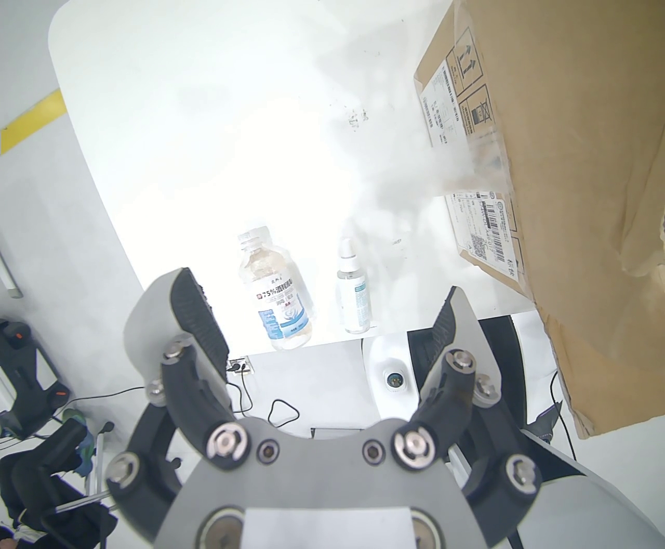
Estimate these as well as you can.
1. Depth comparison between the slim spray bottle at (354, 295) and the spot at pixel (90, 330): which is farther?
spot at pixel (90, 330)
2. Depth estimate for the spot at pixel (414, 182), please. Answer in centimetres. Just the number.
32.4
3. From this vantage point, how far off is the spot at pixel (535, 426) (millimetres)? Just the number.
748
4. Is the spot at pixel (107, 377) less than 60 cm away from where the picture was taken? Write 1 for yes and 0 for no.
0
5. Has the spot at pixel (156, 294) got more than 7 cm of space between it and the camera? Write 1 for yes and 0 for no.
1
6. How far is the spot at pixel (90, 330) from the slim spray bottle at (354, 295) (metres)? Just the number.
1.614
